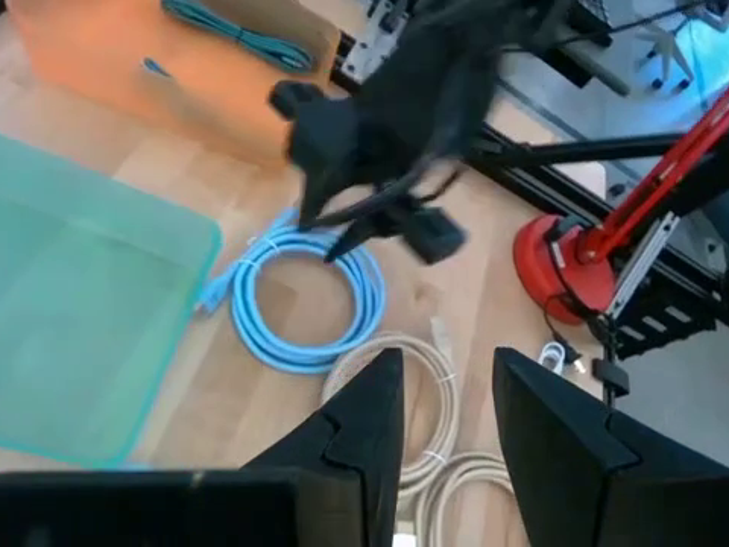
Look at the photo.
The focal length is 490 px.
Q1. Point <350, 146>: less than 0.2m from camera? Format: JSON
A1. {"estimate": false}

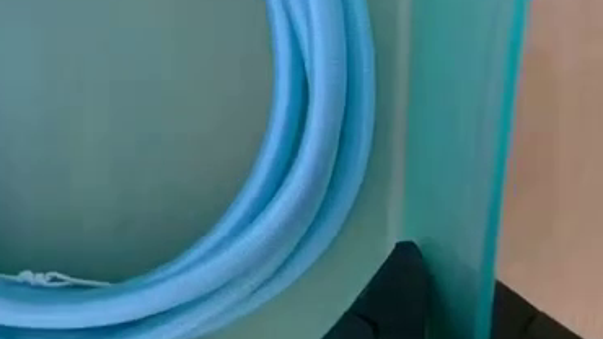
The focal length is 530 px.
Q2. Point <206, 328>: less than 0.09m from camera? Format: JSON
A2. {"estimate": false}

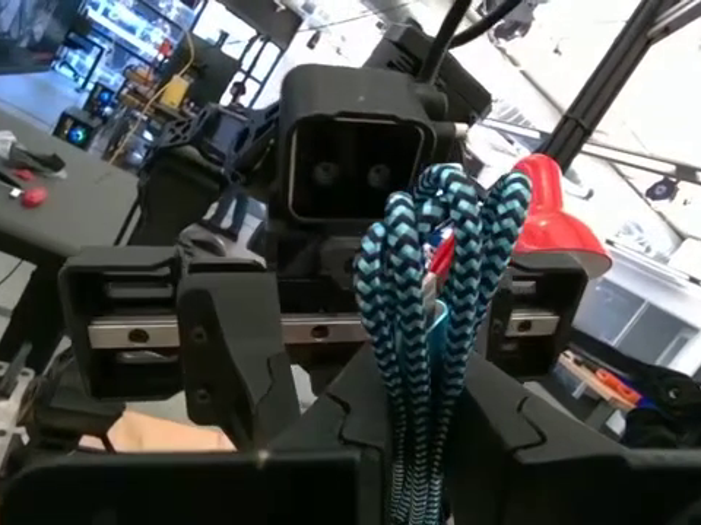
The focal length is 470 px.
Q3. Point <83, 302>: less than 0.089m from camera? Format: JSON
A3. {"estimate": false}

